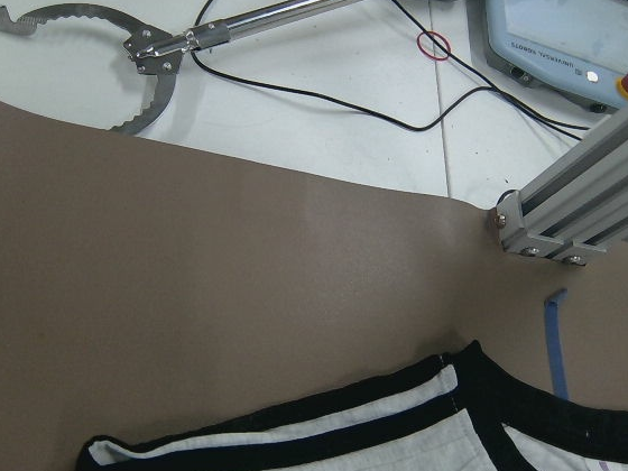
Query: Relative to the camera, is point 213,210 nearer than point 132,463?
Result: no
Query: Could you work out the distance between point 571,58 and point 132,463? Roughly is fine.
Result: 62cm
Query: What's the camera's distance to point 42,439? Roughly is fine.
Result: 21cm
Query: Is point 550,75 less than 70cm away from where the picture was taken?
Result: yes
